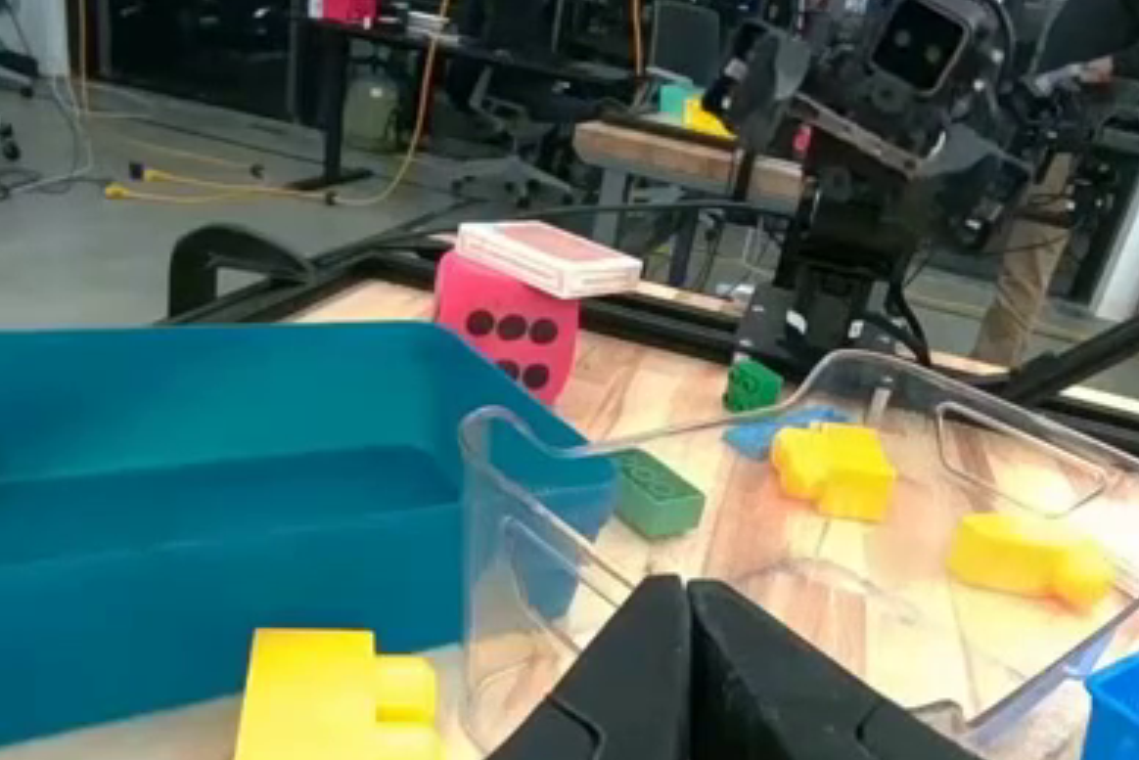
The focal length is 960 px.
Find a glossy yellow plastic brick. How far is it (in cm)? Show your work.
Location: (336, 746)
Endpoints: (242, 721), (432, 721)
Span in pixels = 432 - 242 = 190 px
True span: about 5.4 cm
Distance from the camera = focal length * true span / span in pixels = 960 * 5.4 / 190 = 27.3 cm
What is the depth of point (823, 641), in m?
0.417
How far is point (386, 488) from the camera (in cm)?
47.2
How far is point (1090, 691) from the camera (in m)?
0.319
